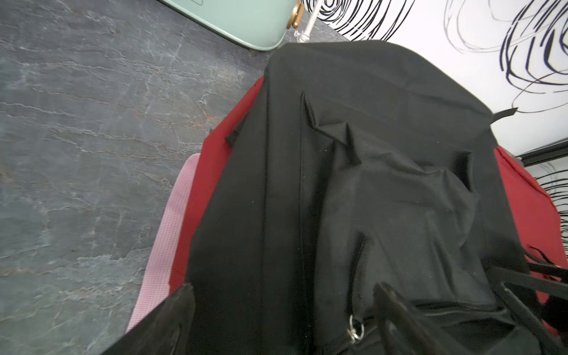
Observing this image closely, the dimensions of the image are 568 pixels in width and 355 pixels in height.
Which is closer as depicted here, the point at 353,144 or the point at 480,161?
the point at 353,144

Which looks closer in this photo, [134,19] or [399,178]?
[399,178]

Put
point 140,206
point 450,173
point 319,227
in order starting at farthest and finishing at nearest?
point 450,173, point 140,206, point 319,227

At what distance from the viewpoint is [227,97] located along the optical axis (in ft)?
0.80

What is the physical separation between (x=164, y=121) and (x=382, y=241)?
0.756 feet

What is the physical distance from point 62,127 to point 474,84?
0.73 metres

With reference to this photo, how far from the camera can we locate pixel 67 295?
0.14m

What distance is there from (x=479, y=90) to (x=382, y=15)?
1.021 feet

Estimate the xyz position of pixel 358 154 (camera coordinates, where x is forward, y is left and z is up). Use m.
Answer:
(0.150, -0.058, 0.018)

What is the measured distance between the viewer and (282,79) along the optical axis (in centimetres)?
14.1

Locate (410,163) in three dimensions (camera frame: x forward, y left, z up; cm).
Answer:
(17.8, -11.5, 1.3)

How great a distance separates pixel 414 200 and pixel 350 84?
0.373ft

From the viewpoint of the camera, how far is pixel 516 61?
0.42 metres

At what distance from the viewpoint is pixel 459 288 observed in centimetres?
17.3

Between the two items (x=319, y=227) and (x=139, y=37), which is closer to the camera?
(x=319, y=227)

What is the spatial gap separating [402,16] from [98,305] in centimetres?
58.5

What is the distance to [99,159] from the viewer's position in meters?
0.17

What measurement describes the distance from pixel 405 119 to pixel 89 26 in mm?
334

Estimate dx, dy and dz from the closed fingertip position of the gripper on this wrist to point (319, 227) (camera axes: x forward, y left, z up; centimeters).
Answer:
(3.4, -2.4, 2.1)

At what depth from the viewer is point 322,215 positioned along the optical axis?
131mm

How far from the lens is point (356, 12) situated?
1.279ft

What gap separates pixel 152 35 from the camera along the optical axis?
0.23m

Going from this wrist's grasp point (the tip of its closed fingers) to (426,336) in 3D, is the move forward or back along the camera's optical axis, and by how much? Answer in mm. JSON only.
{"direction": "back", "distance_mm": 34}

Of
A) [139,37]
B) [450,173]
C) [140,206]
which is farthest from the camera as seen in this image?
[139,37]

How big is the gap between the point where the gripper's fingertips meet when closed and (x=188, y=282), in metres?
0.05

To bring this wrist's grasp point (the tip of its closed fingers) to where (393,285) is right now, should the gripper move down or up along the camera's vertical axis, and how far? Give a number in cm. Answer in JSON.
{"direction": "down", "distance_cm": 2.5}

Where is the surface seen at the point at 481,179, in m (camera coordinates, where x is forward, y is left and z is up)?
(0.227, -0.229, 0.000)
